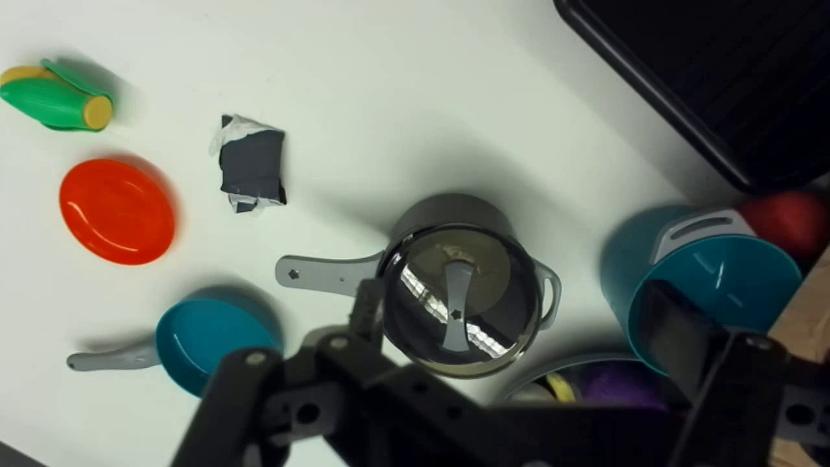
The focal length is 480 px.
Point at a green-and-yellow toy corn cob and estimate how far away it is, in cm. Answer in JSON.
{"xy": [59, 100], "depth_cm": 33.5}
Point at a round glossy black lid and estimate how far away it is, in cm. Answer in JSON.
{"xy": [482, 292], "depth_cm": 34.2}
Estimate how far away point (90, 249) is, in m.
0.407
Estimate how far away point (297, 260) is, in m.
0.341
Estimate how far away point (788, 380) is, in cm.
10.6
